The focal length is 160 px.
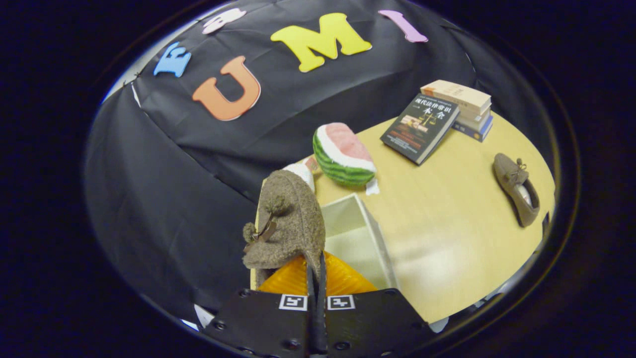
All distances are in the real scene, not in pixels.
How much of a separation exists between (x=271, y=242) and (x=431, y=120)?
0.532m

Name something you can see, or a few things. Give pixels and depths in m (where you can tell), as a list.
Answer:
- wooden table [447,238]: 0.246 m
- white storage box [370,233]
- watermelon slice [343,156]: 0.413 m
- brown felt shoe [287,221]: 0.143 m

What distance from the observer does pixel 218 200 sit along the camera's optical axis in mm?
778

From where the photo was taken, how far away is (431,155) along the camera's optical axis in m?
0.412

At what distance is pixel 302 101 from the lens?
0.604 metres

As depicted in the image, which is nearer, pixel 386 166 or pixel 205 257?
pixel 386 166

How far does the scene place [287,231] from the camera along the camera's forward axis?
136 millimetres

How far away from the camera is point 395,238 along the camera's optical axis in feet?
1.059

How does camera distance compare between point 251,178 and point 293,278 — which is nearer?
point 293,278

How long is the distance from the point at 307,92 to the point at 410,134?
1.485 ft

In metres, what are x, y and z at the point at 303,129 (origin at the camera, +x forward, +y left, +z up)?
(0.700, 0.089, 0.274)

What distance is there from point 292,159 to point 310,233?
0.725 m

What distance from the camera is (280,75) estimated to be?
504mm

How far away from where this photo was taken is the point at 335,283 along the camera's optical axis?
3.31 inches

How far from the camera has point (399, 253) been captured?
0.955 feet

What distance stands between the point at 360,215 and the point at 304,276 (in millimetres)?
244

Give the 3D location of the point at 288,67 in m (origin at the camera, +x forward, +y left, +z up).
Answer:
(0.480, 0.138, 0.538)

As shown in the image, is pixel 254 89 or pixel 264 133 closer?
pixel 254 89
